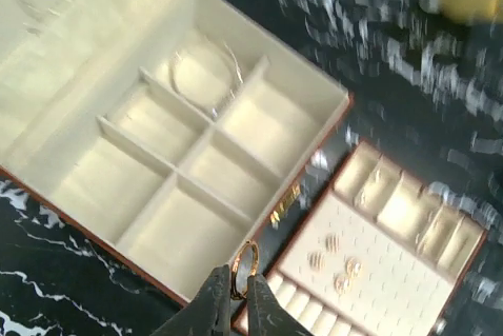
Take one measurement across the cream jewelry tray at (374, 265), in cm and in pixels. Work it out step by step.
Real size ≈ 15.2 cm
Opposite edges: (309, 216), (441, 313)
Size in the image = sqrt((441 - 309)^2 + (313 - 216)^2) = 164 px
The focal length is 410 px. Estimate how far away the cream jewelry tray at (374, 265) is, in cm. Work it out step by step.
Depth = focal length * real size / size in the image = 410 * 15.2 / 164 = 38.0 cm
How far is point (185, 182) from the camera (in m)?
0.362
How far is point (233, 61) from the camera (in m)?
0.403
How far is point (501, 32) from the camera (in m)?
0.470
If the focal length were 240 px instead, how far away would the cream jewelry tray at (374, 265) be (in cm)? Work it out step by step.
Depth = focal length * real size / size in the image = 240 * 15.2 / 164 = 22.2 cm
